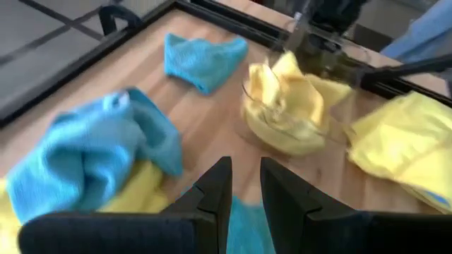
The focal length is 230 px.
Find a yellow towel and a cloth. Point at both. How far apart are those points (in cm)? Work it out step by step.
Yellow towel: at (400, 137), depth ≈ 39.0 cm
Cloth: at (201, 62), depth ≈ 45.2 cm
Difference across the image ≈ 37.9 cm
Depth difference = 45.2 − 39.0 = 6.2 cm
Total distance = √(difference across the image² + depth difference²) = √(37.9² + 6.2²) = 38.4 cm
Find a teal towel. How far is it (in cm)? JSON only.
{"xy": [248, 233], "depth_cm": 26.5}
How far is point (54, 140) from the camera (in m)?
0.216
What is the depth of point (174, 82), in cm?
44.8
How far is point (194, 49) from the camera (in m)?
0.470
